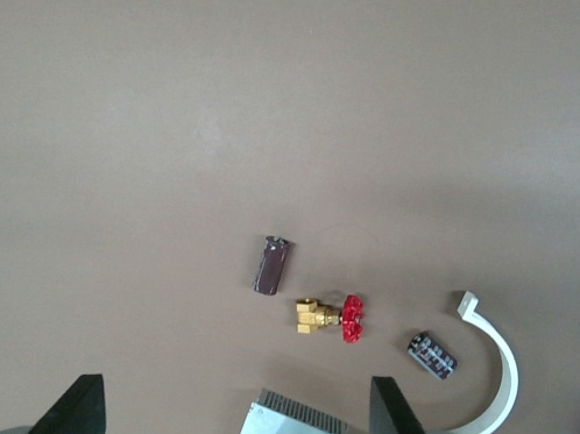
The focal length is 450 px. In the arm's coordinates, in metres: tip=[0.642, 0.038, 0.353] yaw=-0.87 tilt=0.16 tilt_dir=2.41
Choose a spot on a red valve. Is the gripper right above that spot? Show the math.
Red valve: at (353, 306)
Spot straight below the gripper: (305, 250)
Error right in the picture ≈ 0.054 m
Error up in the picture ≈ -0.054 m
Picture right, in the arm's axes = (cos(yaw), sin(yaw)) = (cos(-0.87), sin(-0.87)) = (0.645, -0.764)
Picture up, in the arm's axes = (-sin(yaw), cos(yaw)) = (0.764, 0.645)
Move = error right * picture right + error up * picture up = 0.054 * (0.645, -0.764) + (-0.054) * (0.764, 0.645) = (-0.006, -0.076) m
New position = tip + move = (0.642, 0.038) + (-0.006, -0.076) = (0.636, -0.038) m
Length of the move = sqrt((-0.006)^2 + (-0.076)^2) = 0.076 m
Lined up (within 0.02 m)? 0.076 >= 0.02, so no
